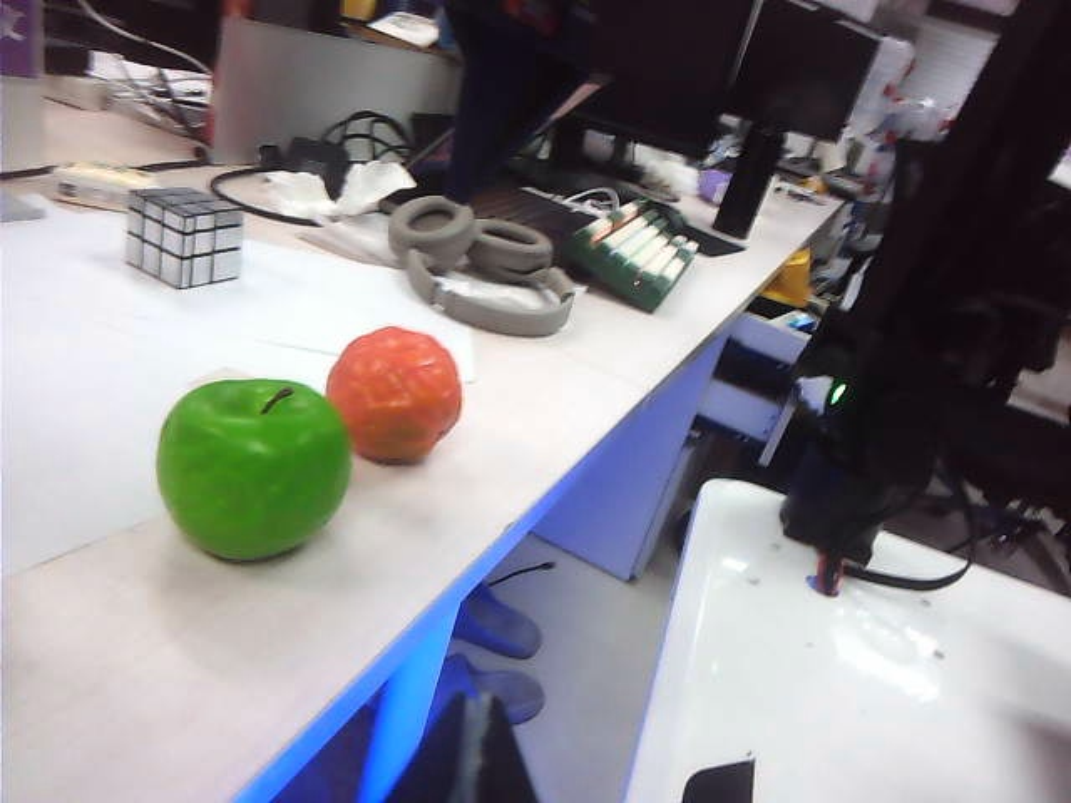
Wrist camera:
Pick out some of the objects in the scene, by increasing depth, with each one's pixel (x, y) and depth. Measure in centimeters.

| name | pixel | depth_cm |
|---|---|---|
| green apple | [248, 469] | 30.7 |
| white paper sheet | [97, 350] | 46.4 |
| white puzzle cube | [183, 238] | 55.4 |
| gray headphones | [429, 235] | 73.3 |
| crumpled white tissue | [298, 194] | 82.2 |
| green box | [613, 271] | 84.9 |
| black power adapter | [330, 161] | 96.0 |
| blue shoe | [484, 621] | 133.2 |
| black computer monitor | [671, 66] | 140.3 |
| black cylindrical speaker | [757, 163] | 143.4 |
| black computer monitor | [804, 67] | 148.5 |

